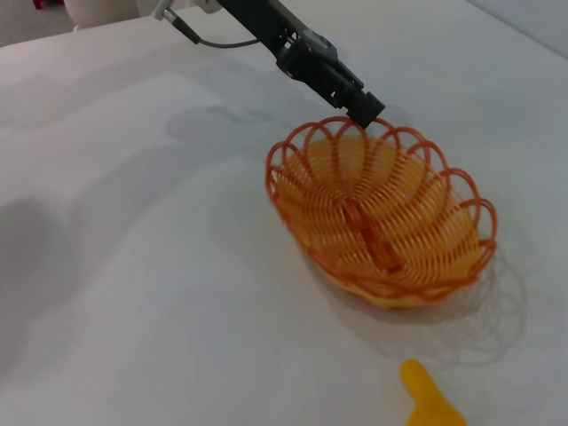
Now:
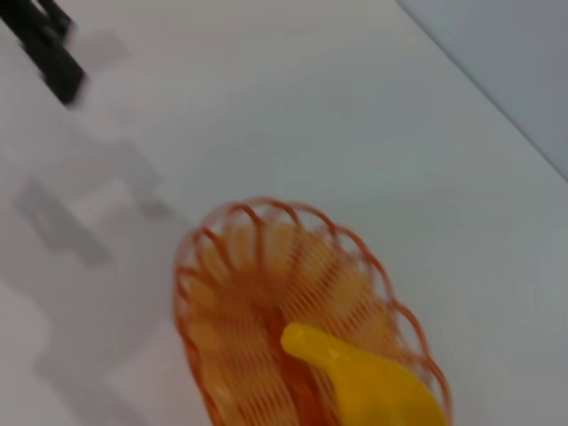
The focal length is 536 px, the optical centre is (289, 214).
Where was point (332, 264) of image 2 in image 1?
[398, 160]
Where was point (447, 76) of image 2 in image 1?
[499, 34]
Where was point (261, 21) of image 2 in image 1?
[327, 26]
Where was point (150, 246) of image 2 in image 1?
[249, 176]
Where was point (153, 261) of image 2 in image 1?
[253, 185]
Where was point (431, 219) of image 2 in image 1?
[490, 132]
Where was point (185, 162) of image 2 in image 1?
[272, 123]
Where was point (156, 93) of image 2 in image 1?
[246, 84]
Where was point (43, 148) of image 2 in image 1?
[166, 128]
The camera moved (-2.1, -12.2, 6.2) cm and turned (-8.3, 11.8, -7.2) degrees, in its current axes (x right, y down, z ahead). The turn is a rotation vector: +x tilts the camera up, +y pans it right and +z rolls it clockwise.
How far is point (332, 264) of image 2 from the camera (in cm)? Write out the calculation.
In image 1: (398, 160)
Lens distortion: small
With the camera's turn undone = (398, 160) rotated by (8.3, -11.8, 7.2) degrees = (298, 89)
Parallax in y = 89 - 264 = -175 px
Pixels from centre = 89 - 214 = -125 px
Depth = (focal length · move down - pixels from centre · move ahead) / parallax = (536 · (-12.2) - (-125) · 6.2) / (-175) = (-6539.2 - (-775)) / (-175) = -5764.2 / (-175) = 32.9 cm
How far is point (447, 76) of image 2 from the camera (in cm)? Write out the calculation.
In image 1: (499, 34)
Lens distortion: small
With the camera's turn undone = (499, 34) rotated by (8.3, -11.8, 7.2) degrees = (413, -21)
Parallax in y = -21 - 76 = -97 px
Pixels from centre = -21 - 214 = -235 px
Depth = (focal length · move down - pixels from centre · move ahead) / parallax = (536 · (-12.2) - (-235) · 6.2) / (-97) = (-6539.2 - (-1457)) / (-97) = -5082.2 / (-97) = 52.4 cm
